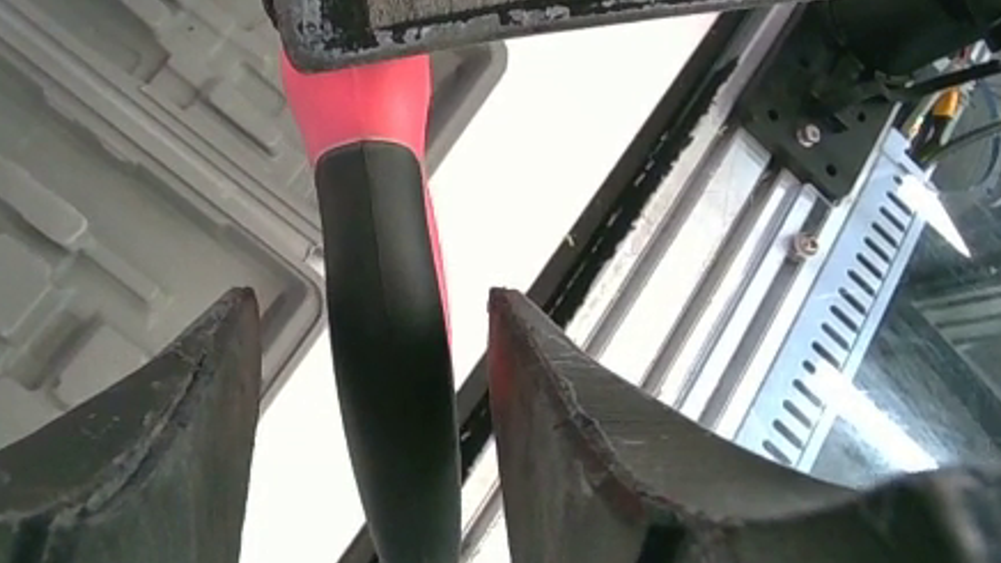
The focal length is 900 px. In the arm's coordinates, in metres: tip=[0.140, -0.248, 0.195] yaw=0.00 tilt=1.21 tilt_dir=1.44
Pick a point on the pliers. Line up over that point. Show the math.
Pliers: pixel (391, 311)
Going straight down, the gripper lands at: (372, 310)
Error right in the image ≈ -0.005 m (as if seen from straight overhead; perspective puts the point's pixel right of the landing spot)
Error up in the image ≈ -0.005 m
Image right, in the arm's axes = (cos(yaw), sin(yaw)) = (cos(0.00), sin(0.00)) = (1.000, 0.000)
Image up, in the arm's axes = (-sin(yaw), cos(yaw)) = (0.000, 1.000)
Move = error right × image right + error up × image up = -0.005 × (1.000, 0.000) + (-0.005) × (0.000, 1.000) = (-0.005, -0.005) m
Goal = tip + move = (0.140, -0.248) + (-0.005, -0.005) = (0.135, -0.253) m
Distance to move = √((-0.005)² + (-0.005)²) = 0.007 m
Lined up before moving (within 0.02 m)? 0.007 < 0.02, so yes
